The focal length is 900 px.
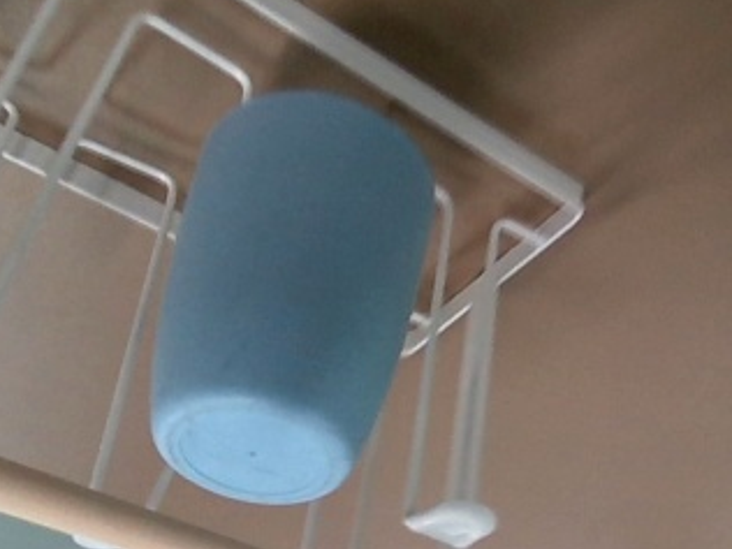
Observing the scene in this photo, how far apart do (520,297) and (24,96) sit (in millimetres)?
219

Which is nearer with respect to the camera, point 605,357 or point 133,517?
point 133,517

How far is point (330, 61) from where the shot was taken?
0.327 meters

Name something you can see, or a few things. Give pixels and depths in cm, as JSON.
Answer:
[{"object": "wooden dowel", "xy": [77, 508], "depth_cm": 25.1}]

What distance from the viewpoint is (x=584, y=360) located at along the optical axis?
437 millimetres

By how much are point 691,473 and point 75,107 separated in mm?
378

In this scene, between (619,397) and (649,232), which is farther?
(619,397)

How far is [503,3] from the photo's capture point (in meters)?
0.298

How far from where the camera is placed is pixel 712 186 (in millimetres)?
340

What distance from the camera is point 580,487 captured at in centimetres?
54.1

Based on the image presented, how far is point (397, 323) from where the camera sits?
0.259m

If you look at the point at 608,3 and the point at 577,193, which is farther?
the point at 577,193

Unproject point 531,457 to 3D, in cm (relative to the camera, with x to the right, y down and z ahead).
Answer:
(9.8, 10.9, 51.9)

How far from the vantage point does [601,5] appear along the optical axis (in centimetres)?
29.2

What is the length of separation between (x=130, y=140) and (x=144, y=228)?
51 millimetres

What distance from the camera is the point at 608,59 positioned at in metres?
0.306

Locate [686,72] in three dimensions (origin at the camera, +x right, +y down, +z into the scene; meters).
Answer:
(0.108, -0.068, 0.304)

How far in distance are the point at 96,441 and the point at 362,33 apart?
1.202ft
